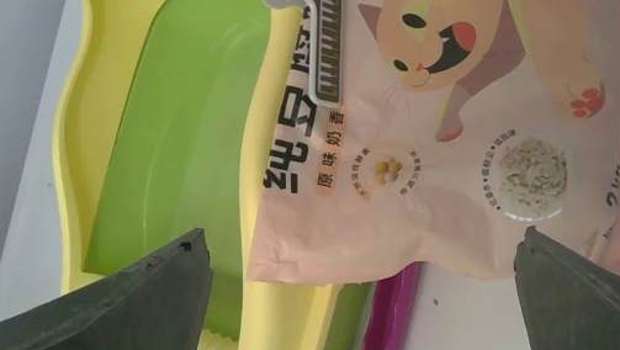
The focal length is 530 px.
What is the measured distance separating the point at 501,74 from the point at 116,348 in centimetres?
25.1

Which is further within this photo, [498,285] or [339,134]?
[498,285]

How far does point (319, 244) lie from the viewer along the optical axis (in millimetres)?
278

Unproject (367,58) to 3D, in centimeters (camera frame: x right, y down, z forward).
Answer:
(3.3, -6.5, 29.6)

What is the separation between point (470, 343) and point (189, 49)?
382mm

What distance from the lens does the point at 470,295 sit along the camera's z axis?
13.46 inches

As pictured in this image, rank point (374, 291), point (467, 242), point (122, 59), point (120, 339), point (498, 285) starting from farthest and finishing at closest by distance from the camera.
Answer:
point (122, 59)
point (374, 291)
point (498, 285)
point (467, 242)
point (120, 339)

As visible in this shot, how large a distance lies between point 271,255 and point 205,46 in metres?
0.333

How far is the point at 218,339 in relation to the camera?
37.7 centimetres

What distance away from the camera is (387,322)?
0.361 m

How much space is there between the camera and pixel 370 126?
295 mm

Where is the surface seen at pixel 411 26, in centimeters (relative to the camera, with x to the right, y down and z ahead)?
(5.6, -8.2, 29.0)

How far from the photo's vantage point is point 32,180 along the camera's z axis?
0.764 meters

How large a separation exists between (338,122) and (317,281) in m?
0.087

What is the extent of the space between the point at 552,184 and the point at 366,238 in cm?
10.3

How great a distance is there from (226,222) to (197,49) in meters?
0.178

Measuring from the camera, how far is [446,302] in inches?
13.85

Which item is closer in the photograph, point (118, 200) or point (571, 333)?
point (571, 333)

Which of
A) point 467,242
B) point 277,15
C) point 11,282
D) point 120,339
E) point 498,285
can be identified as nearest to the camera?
point 120,339

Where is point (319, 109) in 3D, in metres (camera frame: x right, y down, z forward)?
(0.006, -0.036, 0.293)

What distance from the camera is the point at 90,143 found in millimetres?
487

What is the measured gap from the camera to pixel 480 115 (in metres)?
0.283

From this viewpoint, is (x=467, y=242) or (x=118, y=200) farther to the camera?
(x=118, y=200)
